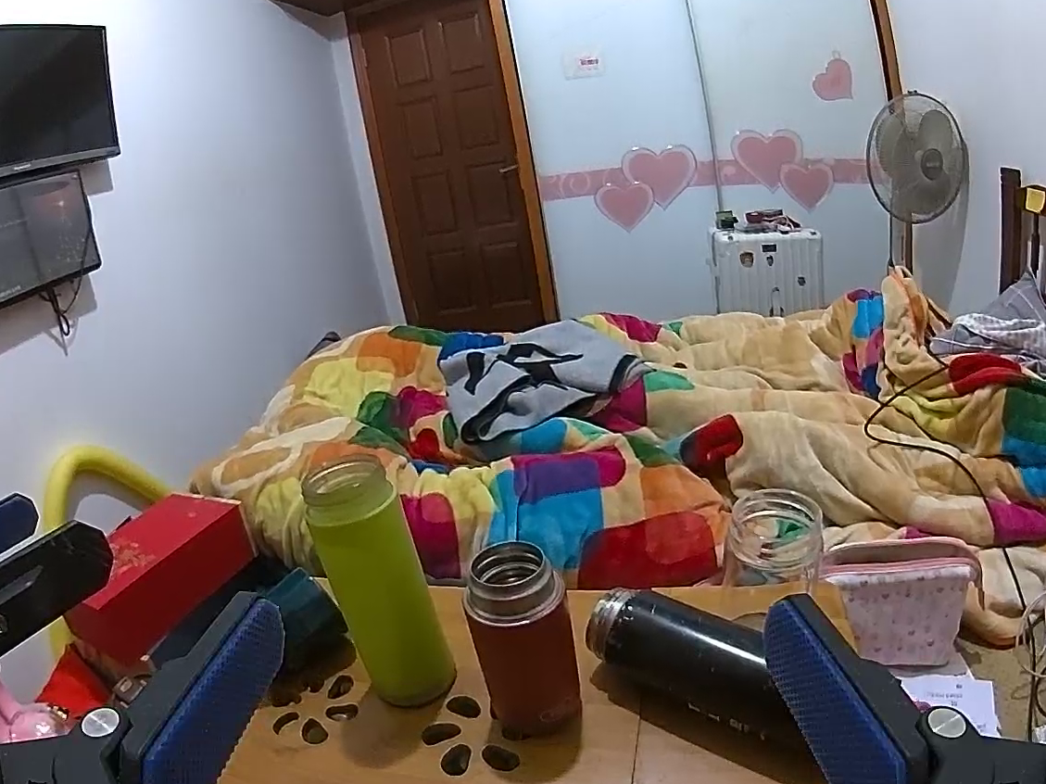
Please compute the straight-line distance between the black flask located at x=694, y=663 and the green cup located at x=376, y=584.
20.1 cm

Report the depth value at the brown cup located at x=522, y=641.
30.9 cm

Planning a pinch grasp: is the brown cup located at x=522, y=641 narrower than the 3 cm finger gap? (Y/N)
N

